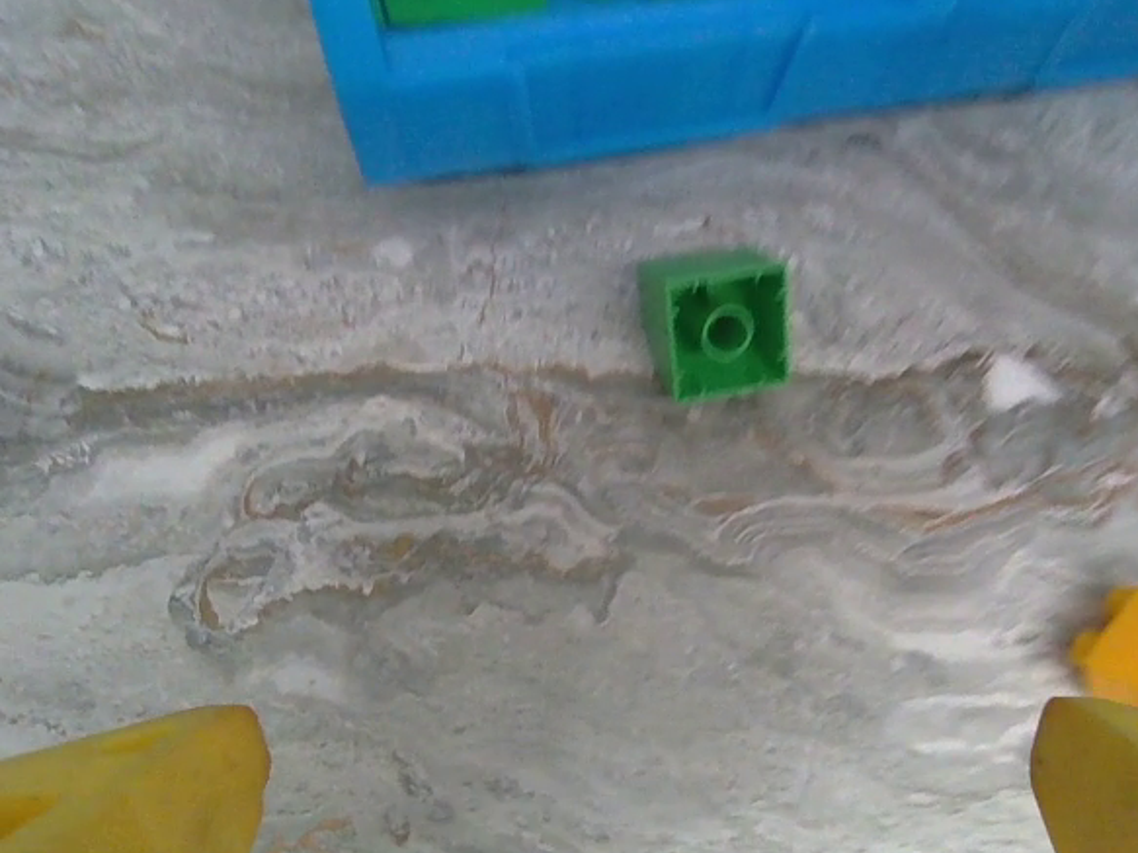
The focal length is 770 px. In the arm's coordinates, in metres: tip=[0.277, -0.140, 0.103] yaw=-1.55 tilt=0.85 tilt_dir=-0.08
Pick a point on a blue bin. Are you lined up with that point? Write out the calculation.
Blue bin: at (592, 77)
Spot straight below the gripper: (604, 763)
Offset right in the picture ≈ -0.009 m
Offset up in the picture ≈ 0.153 m
Picture right, in the arm's axes = (cos(yaw), sin(yaw)) = (cos(-1.55), sin(-1.55)) = (0.021, -1.000)
Picture up, in the arm's axes = (-sin(yaw), cos(yaw)) = (1.000, 0.021)
Move = offset right * picture right + offset up * picture up = -0.009 * (0.021, -1.000) + 0.153 * (1.000, 0.021) = (0.153, 0.012) m
Target = tip + move = (0.277, -0.140) + (0.153, 0.012) = (0.430, -0.128) m
Length of the move = sqrt(0.153^2 + 0.012^2) = 0.153 m
Lined up (within 0.02 m)? 0.153 >= 0.02, so no
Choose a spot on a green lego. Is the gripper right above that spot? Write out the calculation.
Green lego: at (713, 305)
Spot straight below the gripper: (604, 763)
Offset right in the picture ≈ 0.023 m
Offset up in the picture ≈ 0.106 m
Picture right, in the arm's axes = (cos(yaw), sin(yaw)) = (cos(-1.55), sin(-1.55)) = (0.021, -1.000)
Picture up, in the arm's axes = (-sin(yaw), cos(yaw)) = (1.000, 0.021)
Move = offset right * picture right + offset up * picture up = 0.023 * (0.021, -1.000) + 0.106 * (1.000, 0.021) = (0.106, -0.021) m
Target = tip + move = (0.277, -0.140) + (0.106, -0.021) = (0.383, -0.161) m
Length of the move = sqrt(0.106^2 + (-0.021)^2) = 0.108 m
Lined up (within 0.02 m)? 0.108 >= 0.02, so no
